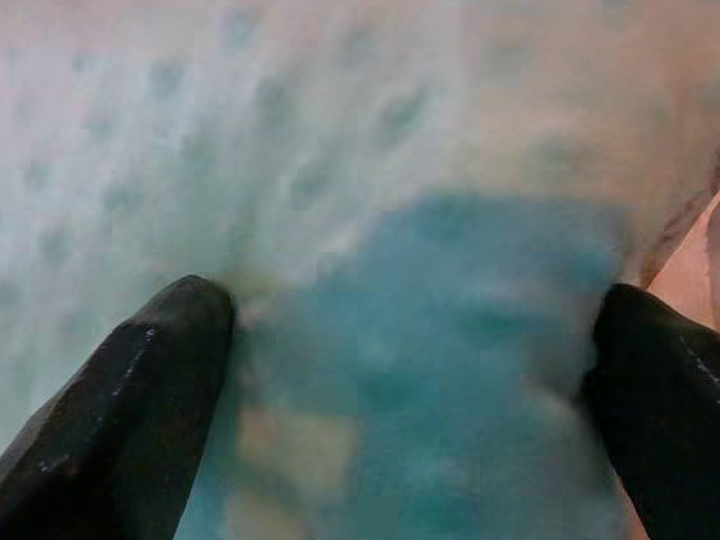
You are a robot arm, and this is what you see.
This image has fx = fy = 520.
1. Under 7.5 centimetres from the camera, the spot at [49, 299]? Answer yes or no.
no
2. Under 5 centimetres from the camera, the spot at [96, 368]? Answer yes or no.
no
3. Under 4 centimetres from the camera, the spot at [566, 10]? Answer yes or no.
no
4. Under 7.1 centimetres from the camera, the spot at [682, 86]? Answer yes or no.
no
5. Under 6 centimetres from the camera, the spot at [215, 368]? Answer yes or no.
no
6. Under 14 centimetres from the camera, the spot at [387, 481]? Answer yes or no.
yes
